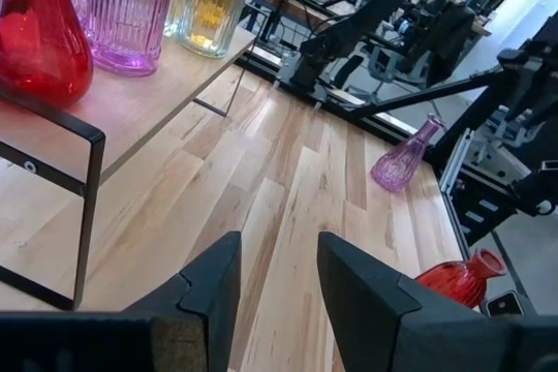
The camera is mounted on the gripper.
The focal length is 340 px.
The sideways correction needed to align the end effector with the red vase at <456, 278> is 9.1 inches to the right.
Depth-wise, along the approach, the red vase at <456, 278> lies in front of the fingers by 9.4 inches.
